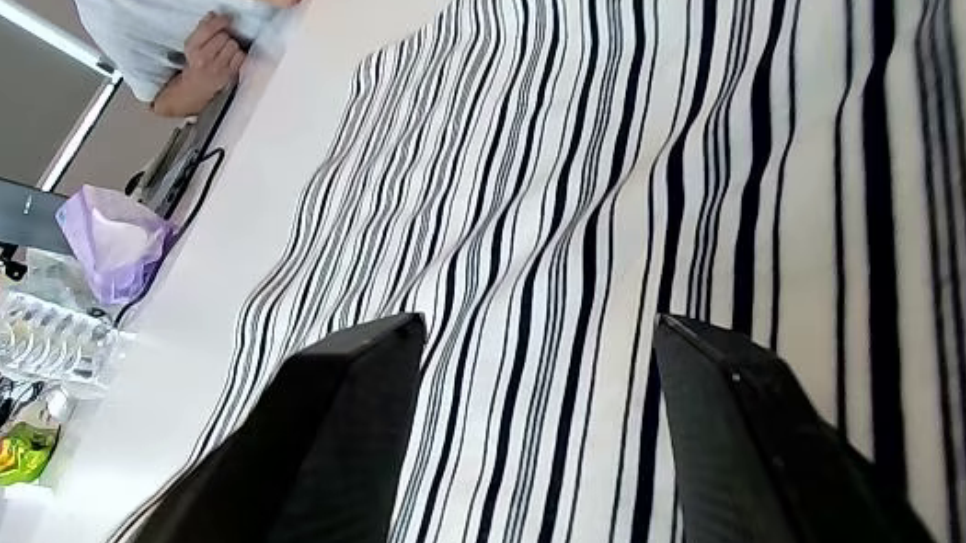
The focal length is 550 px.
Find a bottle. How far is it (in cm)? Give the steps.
Position in the image: (19, 334)
Endpoints: (21, 380), (47, 303)
Apparent size = sqrt((47 - 21)^2 + (380 - 303)^2) = 81 px
Actual size: about 7.6 cm
Distance from the camera = focal length * actual size / apparent size = 550 * 7.6 / 81 = 51.6 cm
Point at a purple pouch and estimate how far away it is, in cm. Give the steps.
Position in the image: (116, 236)
Endpoints: (87, 276), (130, 199)
Apparent size = sqrt((130 - 87)^2 + (276 - 199)^2) = 88 px
Actual size: about 9.3 cm
Distance from the camera = focal length * actual size / apparent size = 550 * 9.3 / 88 = 58.1 cm
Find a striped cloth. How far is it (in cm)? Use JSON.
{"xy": [795, 89], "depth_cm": 13.6}
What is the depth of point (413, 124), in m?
0.316
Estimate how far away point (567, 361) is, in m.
0.152
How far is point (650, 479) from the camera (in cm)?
12.1
